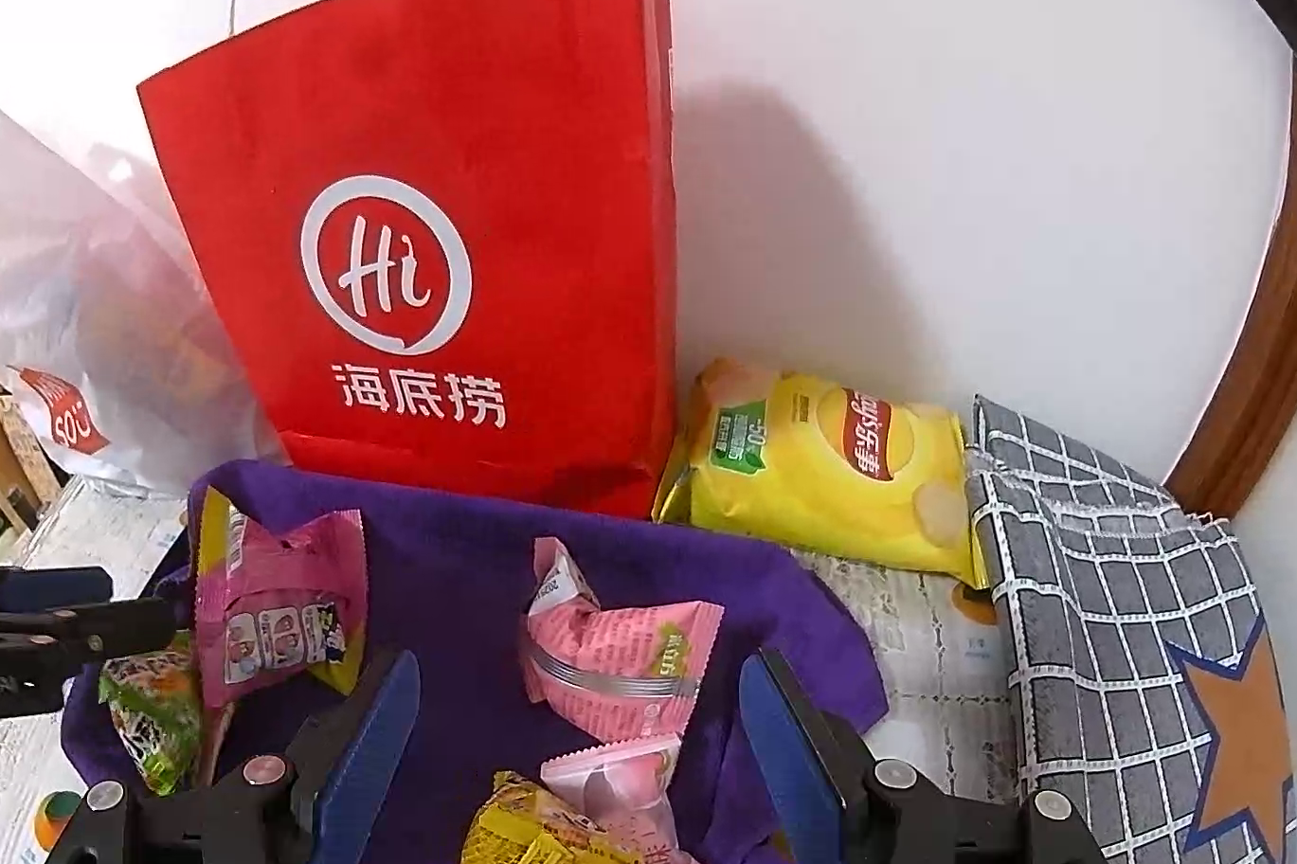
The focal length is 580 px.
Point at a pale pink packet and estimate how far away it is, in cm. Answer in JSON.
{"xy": [623, 675], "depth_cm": 20.1}
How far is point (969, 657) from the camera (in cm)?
23.8
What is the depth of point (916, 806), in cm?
6.4
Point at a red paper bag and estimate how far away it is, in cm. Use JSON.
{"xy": [423, 179], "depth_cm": 17.8}
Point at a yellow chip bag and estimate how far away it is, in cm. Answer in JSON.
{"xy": [786, 457], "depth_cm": 27.7}
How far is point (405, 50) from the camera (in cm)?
13.9
